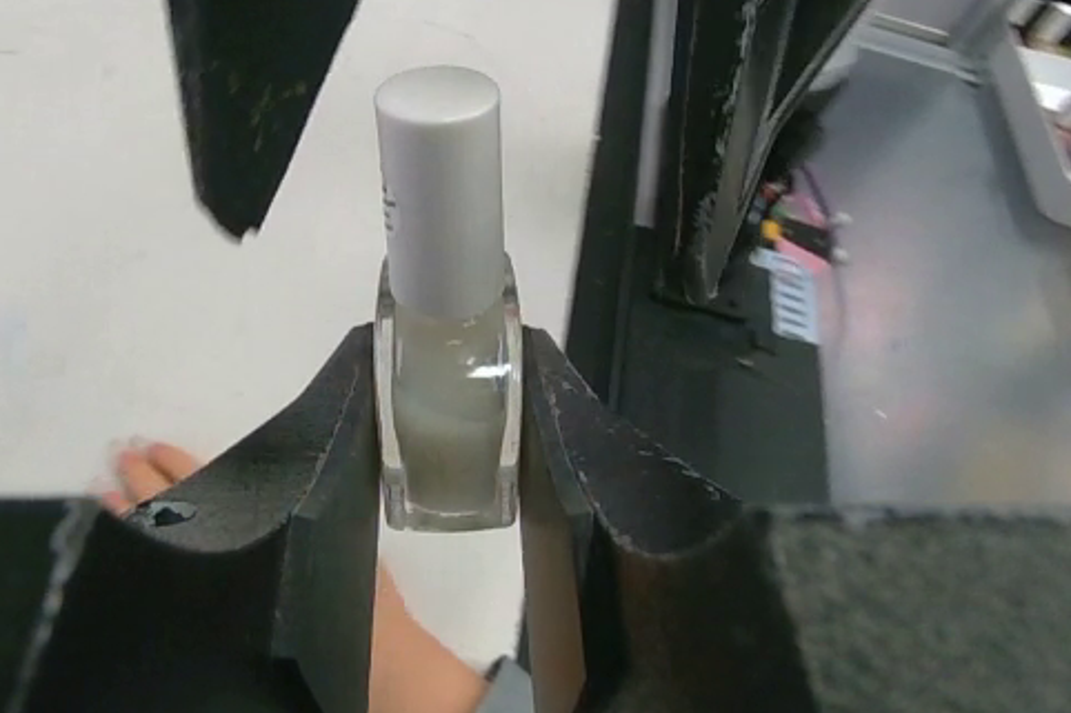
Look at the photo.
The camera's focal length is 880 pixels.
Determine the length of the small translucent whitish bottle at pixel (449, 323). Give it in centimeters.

It measures roughly 6.7 cm.

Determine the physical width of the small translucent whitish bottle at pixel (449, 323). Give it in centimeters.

I'd put it at 1.9 cm.

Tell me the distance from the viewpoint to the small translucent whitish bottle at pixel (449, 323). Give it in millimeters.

Maybe 118 mm.

